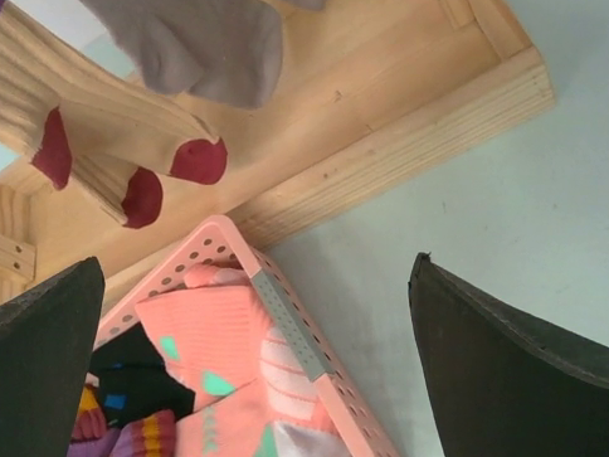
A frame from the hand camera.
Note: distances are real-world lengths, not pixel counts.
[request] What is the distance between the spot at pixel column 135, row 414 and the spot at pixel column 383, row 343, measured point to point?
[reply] 8.5 inches
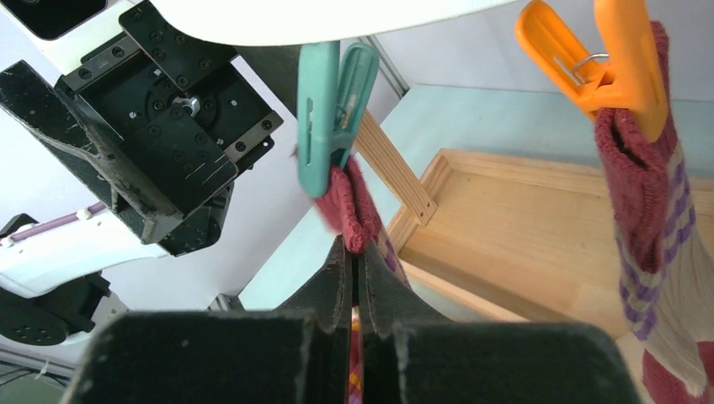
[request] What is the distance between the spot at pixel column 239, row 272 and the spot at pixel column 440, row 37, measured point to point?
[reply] 29.0 inches
